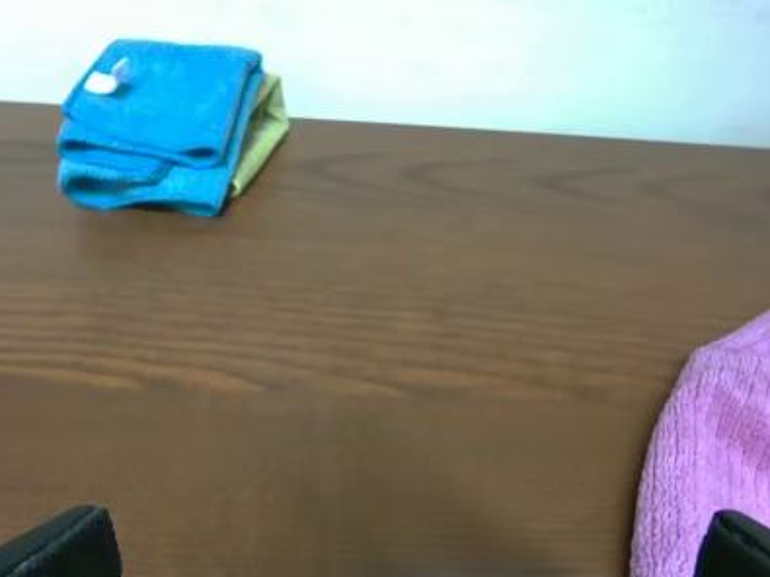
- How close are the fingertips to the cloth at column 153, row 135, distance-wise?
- 41.3 cm
